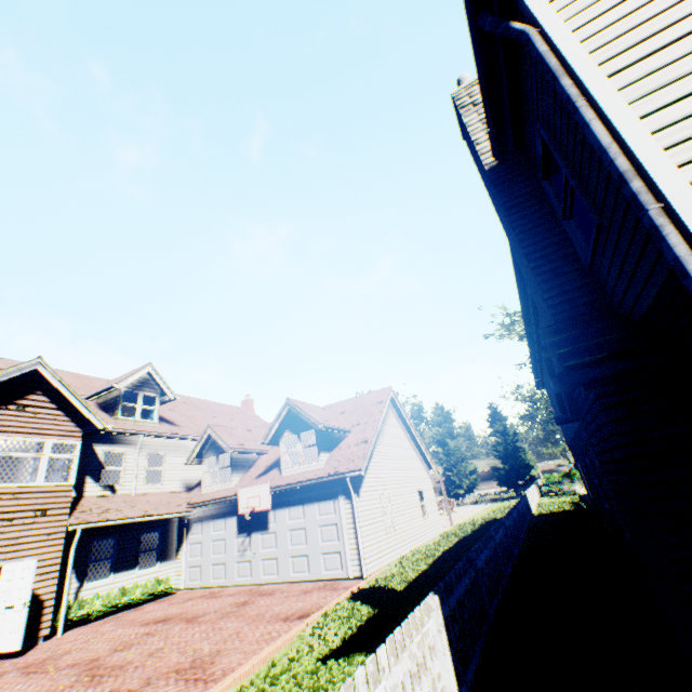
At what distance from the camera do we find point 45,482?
12.2m

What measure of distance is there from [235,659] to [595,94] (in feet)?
34.2

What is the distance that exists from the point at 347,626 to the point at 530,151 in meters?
9.79

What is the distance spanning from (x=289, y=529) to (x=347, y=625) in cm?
684

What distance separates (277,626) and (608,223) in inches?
421

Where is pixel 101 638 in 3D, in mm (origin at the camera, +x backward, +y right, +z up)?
(-10258, -7261, -8671)

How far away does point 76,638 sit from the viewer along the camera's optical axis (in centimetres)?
1071

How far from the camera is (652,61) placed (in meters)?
2.55

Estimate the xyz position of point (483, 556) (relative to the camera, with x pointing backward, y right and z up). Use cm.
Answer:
(-711, 283, -432)

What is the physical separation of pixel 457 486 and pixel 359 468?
38158 mm

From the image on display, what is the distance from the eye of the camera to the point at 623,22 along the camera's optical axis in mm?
2752

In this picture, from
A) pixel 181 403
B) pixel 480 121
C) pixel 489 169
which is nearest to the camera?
pixel 489 169

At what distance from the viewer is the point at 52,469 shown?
1274 centimetres

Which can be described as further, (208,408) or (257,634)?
(208,408)

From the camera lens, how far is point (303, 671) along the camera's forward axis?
5.81 metres

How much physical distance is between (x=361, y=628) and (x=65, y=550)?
490 inches

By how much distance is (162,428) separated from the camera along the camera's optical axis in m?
18.0

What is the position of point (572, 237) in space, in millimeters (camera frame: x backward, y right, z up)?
(-4426, 2898, 1390)

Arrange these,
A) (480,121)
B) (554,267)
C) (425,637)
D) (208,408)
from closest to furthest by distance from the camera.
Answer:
(425,637)
(554,267)
(480,121)
(208,408)

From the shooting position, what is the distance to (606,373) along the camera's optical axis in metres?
3.00

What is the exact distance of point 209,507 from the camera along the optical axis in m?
16.3

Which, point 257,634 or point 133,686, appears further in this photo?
point 257,634

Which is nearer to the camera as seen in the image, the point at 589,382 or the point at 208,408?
the point at 589,382
